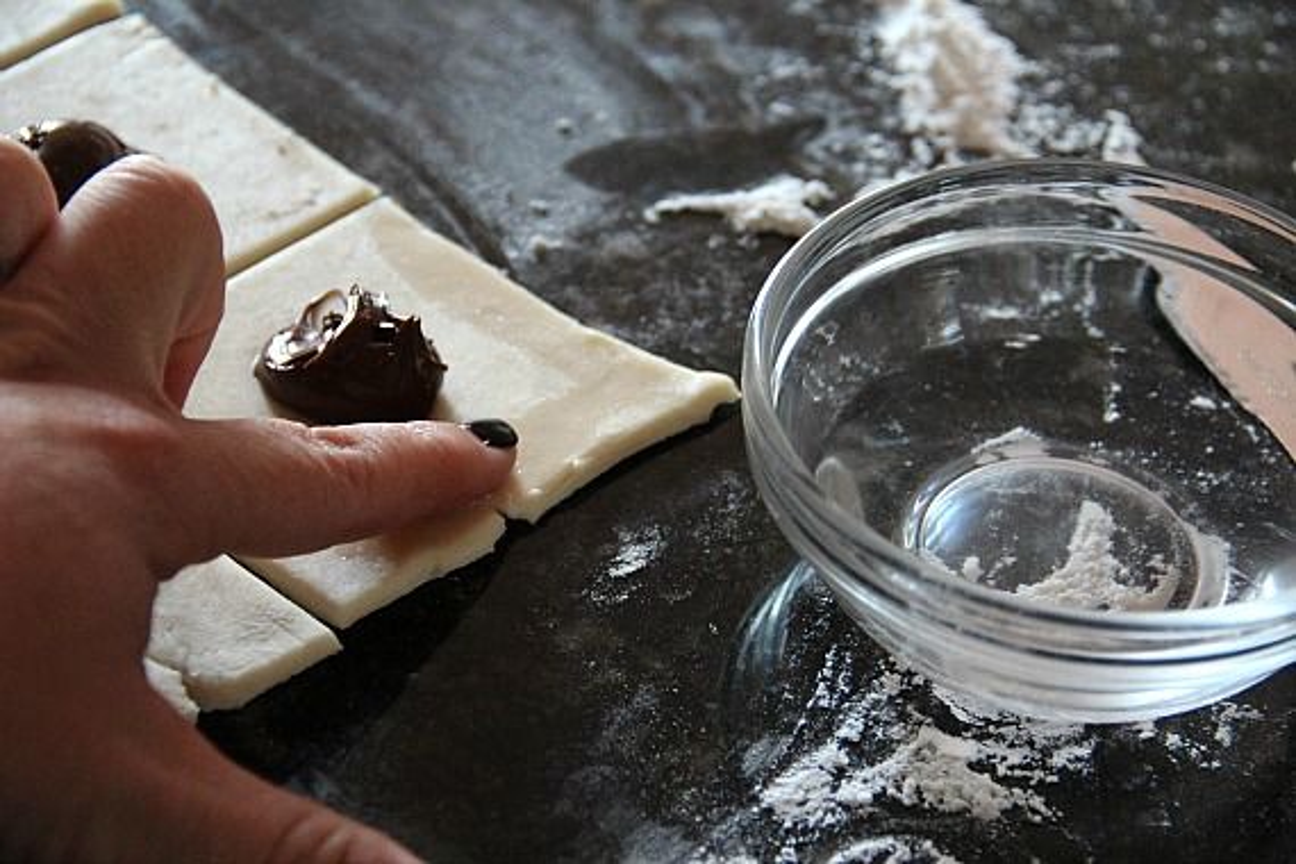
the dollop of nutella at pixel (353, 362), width ~1.5 in
